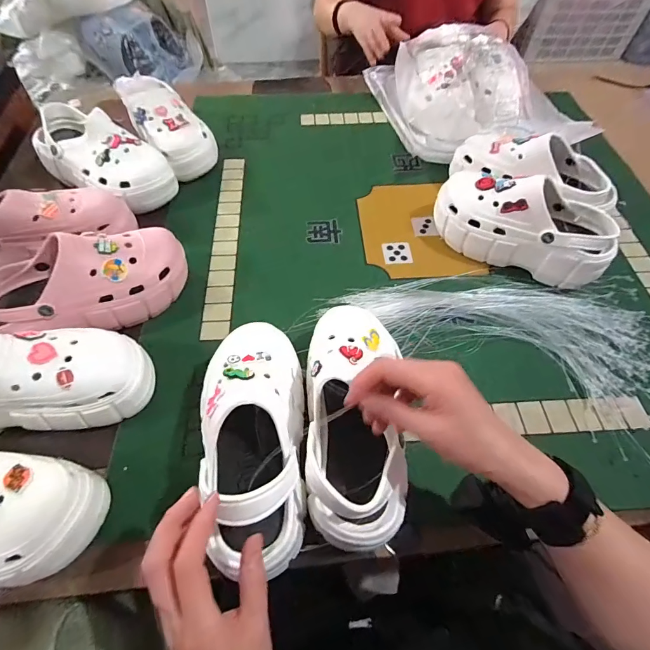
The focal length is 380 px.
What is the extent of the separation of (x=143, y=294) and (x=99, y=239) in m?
0.085

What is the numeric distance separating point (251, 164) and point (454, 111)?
37.4 centimetres

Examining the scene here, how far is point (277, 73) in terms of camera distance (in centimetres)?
215.9

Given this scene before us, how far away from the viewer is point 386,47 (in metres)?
0.763

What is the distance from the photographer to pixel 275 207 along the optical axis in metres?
0.666

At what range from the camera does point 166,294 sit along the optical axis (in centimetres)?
51.5

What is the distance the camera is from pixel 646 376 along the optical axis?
1.569 feet

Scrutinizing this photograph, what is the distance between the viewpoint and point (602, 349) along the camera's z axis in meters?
0.496

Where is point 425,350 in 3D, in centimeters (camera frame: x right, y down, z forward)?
(13.5, 3.4, 50.7)

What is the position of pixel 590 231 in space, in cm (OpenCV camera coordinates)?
(38.1, -13.4, 54.4)

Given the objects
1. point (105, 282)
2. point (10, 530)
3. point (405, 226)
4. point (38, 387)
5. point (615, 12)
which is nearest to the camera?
point (10, 530)

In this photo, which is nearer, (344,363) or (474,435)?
(474,435)

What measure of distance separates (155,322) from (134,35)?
932 millimetres

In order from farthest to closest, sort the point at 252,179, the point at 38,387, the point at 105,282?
1. the point at 252,179
2. the point at 105,282
3. the point at 38,387

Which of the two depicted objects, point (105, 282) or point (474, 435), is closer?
point (474, 435)

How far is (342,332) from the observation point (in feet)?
1.390

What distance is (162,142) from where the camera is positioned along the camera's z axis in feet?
2.102

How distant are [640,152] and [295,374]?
47.36 inches

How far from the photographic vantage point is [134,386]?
0.424 meters

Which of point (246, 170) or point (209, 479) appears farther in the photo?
point (246, 170)

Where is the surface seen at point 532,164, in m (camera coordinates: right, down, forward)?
(0.313, -0.243, 0.572)

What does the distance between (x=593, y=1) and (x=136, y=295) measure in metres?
2.668

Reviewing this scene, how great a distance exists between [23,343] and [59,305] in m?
0.069
